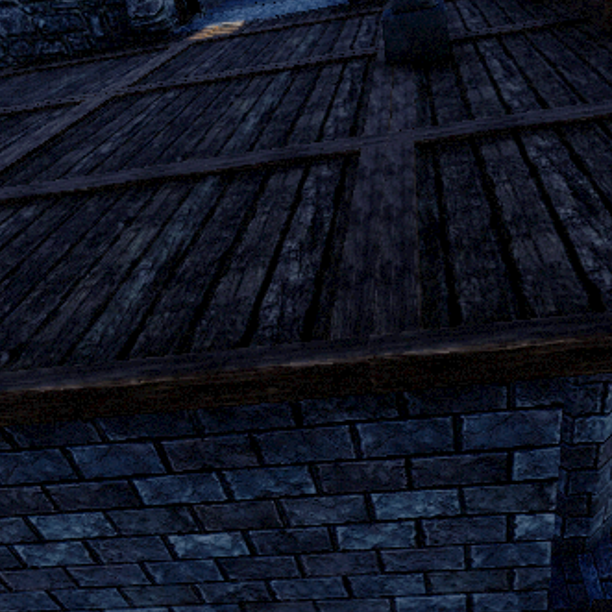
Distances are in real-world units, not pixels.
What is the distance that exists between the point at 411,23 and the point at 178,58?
4086 mm

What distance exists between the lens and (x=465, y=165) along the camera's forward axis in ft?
10.4

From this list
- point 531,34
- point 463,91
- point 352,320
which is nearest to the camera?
point 352,320

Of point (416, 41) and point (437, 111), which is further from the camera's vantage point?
point (416, 41)

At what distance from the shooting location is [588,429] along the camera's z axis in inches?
104

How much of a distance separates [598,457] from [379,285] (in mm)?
1522

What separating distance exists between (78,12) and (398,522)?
10.6 metres

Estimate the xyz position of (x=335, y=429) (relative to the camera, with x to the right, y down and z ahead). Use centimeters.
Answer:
(11, 46, 210)

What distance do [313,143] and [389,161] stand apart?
2.38 ft

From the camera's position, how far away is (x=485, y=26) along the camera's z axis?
21.1ft

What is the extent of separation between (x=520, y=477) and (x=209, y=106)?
4.45 meters

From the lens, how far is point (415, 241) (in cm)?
244

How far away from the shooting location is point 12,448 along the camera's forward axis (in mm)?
2363

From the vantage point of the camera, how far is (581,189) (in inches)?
104

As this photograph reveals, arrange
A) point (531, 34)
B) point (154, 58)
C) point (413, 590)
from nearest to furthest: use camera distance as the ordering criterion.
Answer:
point (413, 590), point (531, 34), point (154, 58)

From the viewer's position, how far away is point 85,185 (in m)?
4.05

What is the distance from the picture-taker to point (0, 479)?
2.47 metres

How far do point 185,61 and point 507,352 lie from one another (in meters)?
7.28

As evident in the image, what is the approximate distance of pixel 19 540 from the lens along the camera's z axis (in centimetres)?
269

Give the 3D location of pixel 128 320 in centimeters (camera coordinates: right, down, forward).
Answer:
(-68, 8, 243)

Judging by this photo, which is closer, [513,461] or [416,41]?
[513,461]

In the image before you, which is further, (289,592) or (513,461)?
(289,592)

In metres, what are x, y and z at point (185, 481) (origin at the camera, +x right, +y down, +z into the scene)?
(-0.47, 0.71, 2.35)
